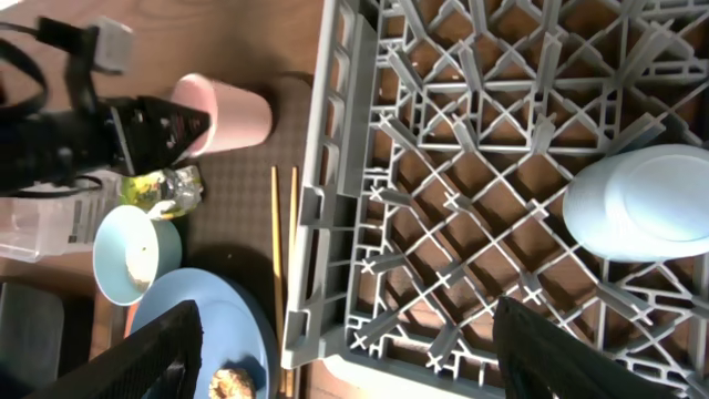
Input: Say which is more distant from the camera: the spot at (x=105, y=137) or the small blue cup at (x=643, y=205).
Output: the spot at (x=105, y=137)
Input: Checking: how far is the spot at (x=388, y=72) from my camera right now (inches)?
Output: 13.9 inches
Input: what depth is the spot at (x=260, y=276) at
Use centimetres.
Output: 40.2 centimetres
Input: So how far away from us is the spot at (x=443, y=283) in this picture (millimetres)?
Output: 300 millimetres
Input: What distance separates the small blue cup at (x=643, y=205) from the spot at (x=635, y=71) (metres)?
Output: 0.121 metres
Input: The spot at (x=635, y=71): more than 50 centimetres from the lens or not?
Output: no
